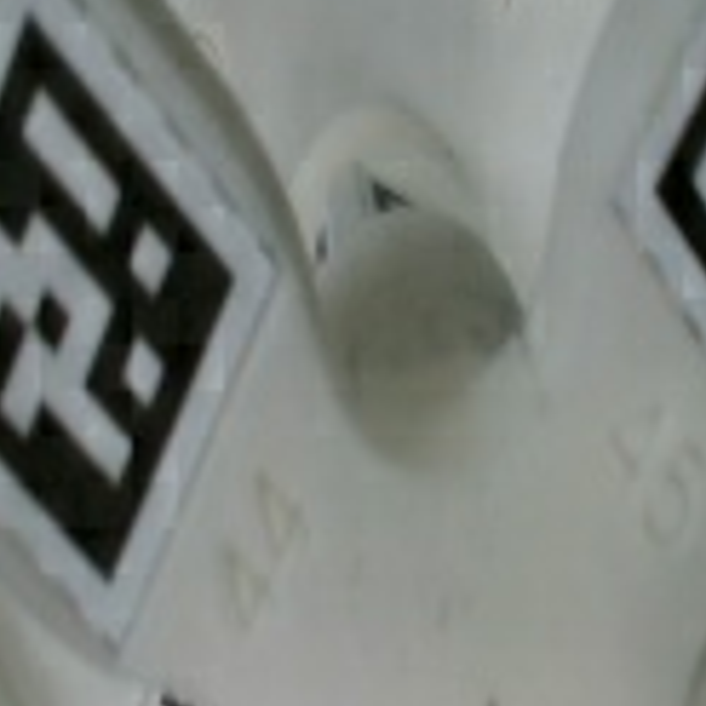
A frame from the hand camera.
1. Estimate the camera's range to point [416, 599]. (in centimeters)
approx. 8.2 cm
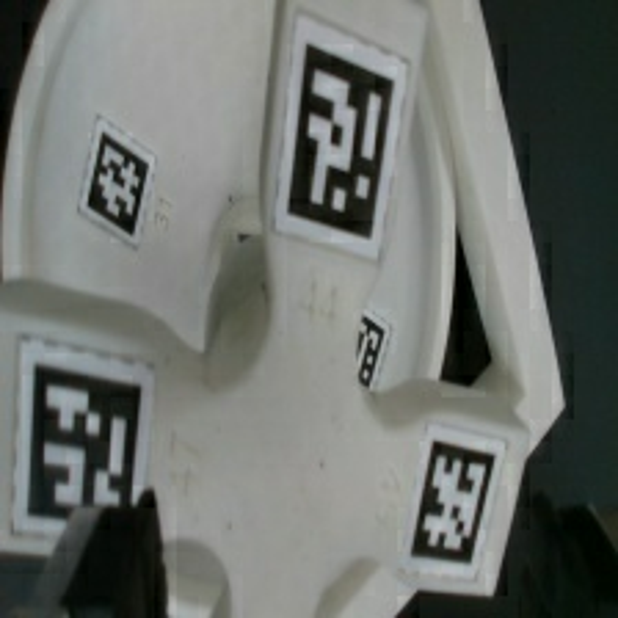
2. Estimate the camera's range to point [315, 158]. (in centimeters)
approx. 9.3 cm
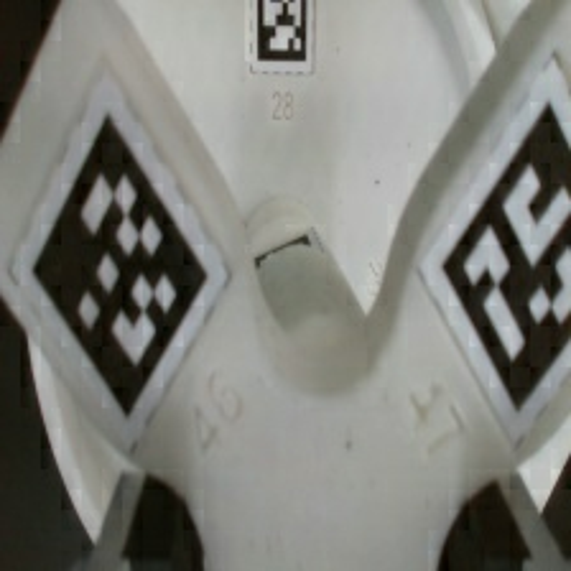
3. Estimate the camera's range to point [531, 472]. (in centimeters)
approx. 18.0 cm
